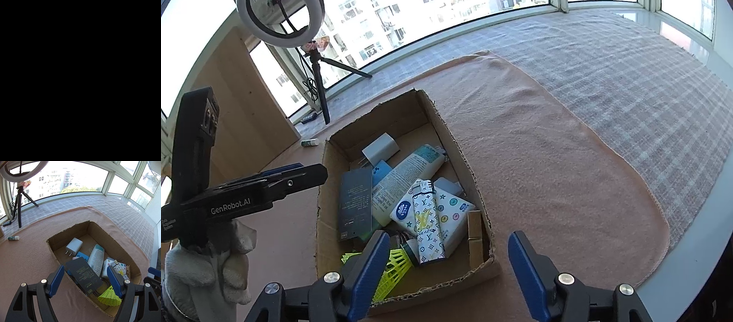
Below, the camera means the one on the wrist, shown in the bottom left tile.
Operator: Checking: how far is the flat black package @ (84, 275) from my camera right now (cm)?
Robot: 17 cm.
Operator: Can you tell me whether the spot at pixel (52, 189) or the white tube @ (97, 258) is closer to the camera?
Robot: The white tube @ (97, 258).
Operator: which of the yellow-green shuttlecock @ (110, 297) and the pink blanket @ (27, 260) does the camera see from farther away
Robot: The pink blanket.
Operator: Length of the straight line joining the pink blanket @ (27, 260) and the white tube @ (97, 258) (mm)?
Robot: 227 mm.
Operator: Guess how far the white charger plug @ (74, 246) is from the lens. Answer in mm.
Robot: 226 mm.
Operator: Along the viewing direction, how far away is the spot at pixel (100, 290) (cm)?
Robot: 18 cm.
